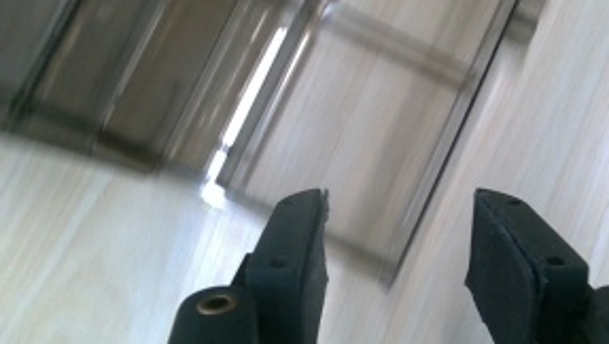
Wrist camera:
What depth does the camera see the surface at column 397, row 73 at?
roughly 17.5 centimeters
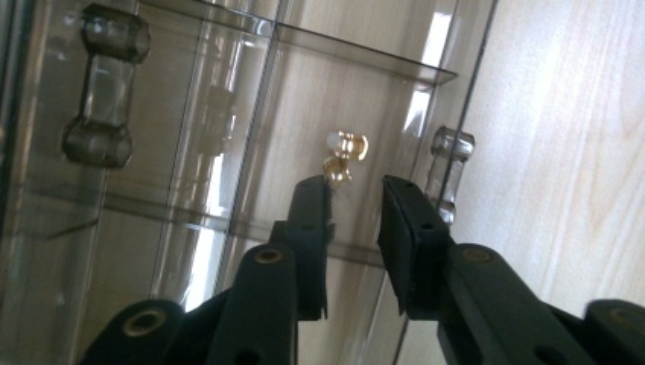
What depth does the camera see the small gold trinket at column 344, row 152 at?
roughly 13.1 centimeters
